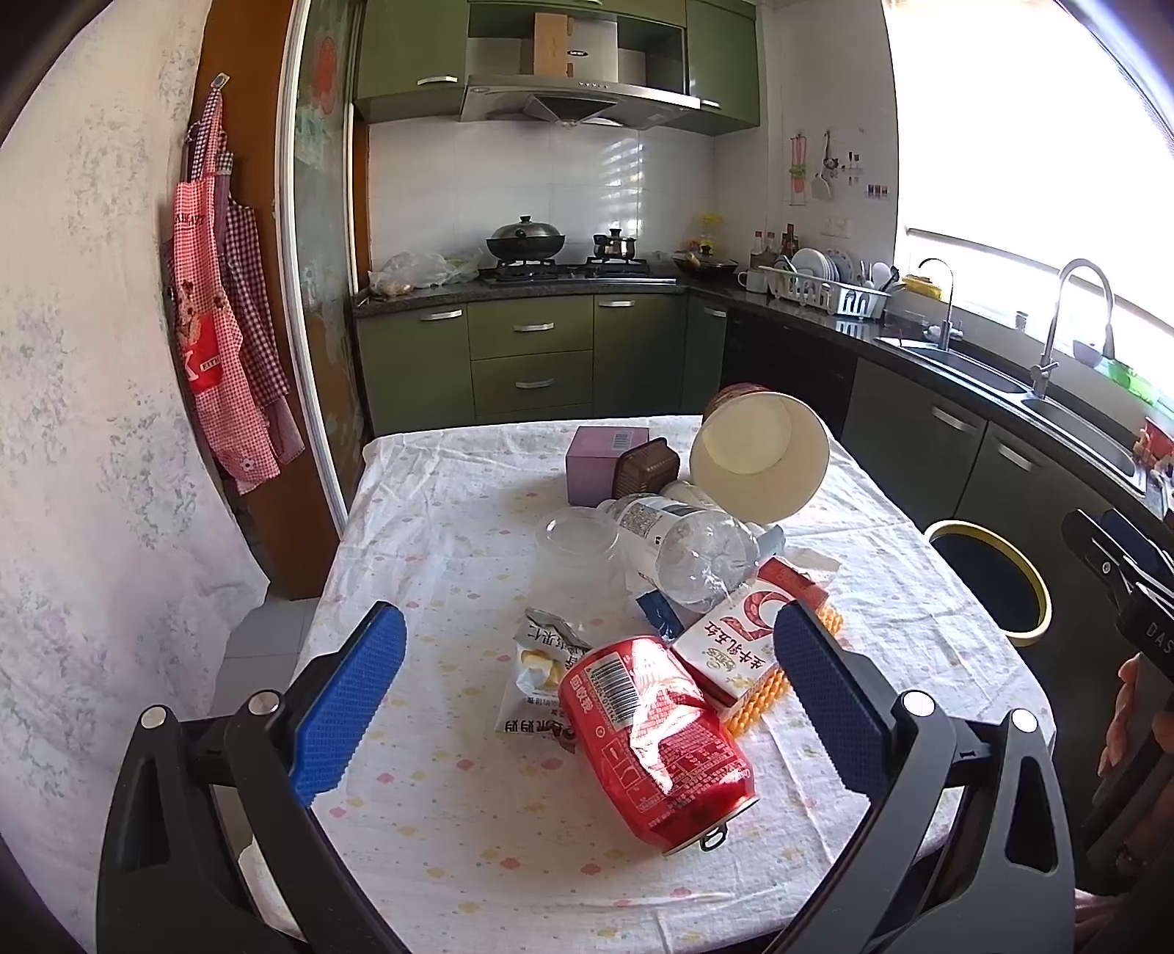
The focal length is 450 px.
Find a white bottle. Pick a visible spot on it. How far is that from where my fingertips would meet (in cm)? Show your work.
Where the fingertips would meet: at (582, 602), depth ≈ 13.1 cm
White bottle: at (695, 555), depth ≈ 25.3 cm
Forward = object depth - fingertip depth = 25.3 - 13.1 = 12.2 cm
Right of the fingertips ≈ 6.5 cm
Down from the fingertips ≈ 0.6 cm
Distance = sqrt(forward^2 + right^2 + down^2) = sqrt(12.2^2 + 6.5^2 + 0.6^2) = 13.8 cm
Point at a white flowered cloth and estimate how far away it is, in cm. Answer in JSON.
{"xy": [486, 842], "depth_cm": 17.8}
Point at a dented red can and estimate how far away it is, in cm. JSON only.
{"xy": [662, 753], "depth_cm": 17.2}
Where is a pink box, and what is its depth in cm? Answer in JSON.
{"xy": [593, 455], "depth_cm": 42.3}
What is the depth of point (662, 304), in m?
1.645
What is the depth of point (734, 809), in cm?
14.9
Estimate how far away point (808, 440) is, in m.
0.391
